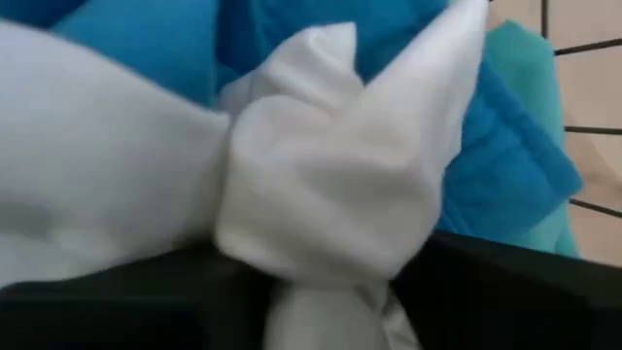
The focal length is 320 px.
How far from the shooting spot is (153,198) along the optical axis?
0.07 m

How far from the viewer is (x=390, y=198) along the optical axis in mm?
69

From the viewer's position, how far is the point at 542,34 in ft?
0.45

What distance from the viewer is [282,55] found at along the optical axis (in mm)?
76

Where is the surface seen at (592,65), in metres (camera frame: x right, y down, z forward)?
(0.128, -0.051, 0.143)

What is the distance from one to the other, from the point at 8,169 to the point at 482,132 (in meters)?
0.11

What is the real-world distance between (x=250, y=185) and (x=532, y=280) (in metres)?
0.05

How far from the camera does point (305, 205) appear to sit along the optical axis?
0.217 feet

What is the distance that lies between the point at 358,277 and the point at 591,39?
159 millimetres

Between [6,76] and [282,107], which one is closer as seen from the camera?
[6,76]

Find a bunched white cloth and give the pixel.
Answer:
[330,185]

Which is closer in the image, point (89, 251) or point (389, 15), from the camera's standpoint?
point (89, 251)

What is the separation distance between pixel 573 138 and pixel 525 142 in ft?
0.29

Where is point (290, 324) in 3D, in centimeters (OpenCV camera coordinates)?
(-0.5, 3.1, 6.7)

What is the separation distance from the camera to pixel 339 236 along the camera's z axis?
67 mm

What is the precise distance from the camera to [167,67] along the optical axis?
0.233 ft

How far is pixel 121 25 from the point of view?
67 mm
